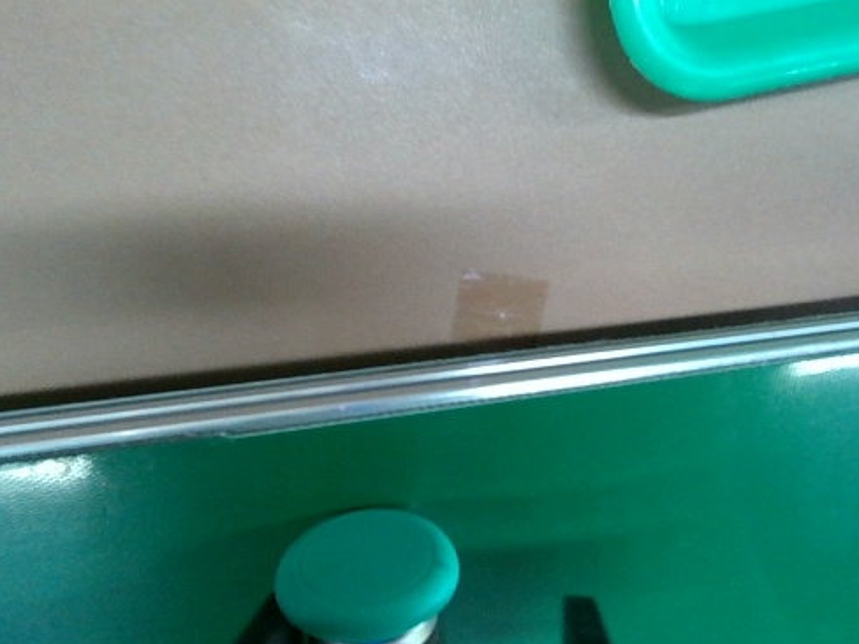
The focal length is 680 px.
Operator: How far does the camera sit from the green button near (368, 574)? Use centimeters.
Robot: 14.5 centimeters
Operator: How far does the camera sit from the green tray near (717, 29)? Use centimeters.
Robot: 19.9 centimeters
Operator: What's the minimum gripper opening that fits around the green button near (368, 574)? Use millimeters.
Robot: 37 millimeters
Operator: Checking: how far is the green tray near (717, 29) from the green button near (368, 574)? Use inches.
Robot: 7.1 inches
